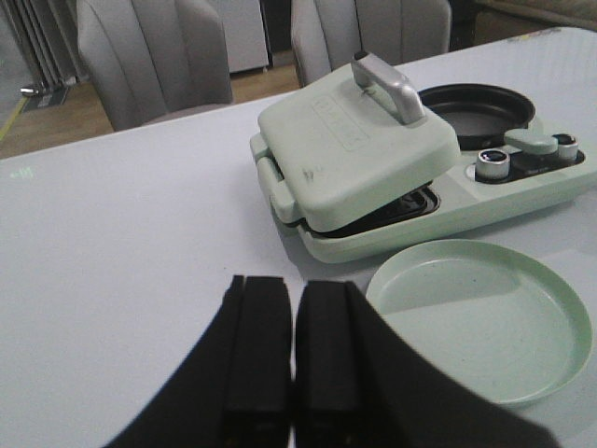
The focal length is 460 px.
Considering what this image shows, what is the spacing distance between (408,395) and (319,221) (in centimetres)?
36.1

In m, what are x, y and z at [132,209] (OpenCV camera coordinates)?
(-0.234, 0.009, 0.646)

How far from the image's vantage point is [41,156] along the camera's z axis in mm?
827

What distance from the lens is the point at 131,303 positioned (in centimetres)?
48.9

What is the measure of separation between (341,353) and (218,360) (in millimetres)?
24

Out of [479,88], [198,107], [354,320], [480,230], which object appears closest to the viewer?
[354,320]

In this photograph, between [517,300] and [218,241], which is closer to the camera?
[517,300]

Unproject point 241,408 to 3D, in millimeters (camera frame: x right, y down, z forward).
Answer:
(-9, 32, 72)

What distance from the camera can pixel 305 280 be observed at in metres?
0.484

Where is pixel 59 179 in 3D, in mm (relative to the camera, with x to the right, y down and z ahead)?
(-389, -38, 747)

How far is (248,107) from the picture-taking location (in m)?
0.904

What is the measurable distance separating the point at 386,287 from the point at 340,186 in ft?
0.365

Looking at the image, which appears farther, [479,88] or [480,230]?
[479,88]

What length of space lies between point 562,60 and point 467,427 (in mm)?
1022

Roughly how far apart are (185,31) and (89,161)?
3.260ft

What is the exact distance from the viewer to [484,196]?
47.0 centimetres

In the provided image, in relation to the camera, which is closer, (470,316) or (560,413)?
(560,413)

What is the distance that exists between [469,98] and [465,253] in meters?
0.287

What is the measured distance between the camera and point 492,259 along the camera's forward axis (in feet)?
1.507

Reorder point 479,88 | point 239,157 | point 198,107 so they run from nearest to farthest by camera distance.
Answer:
point 479,88
point 239,157
point 198,107

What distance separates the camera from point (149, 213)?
2.072ft

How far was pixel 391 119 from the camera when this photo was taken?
1.547ft

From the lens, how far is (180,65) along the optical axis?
167.4cm
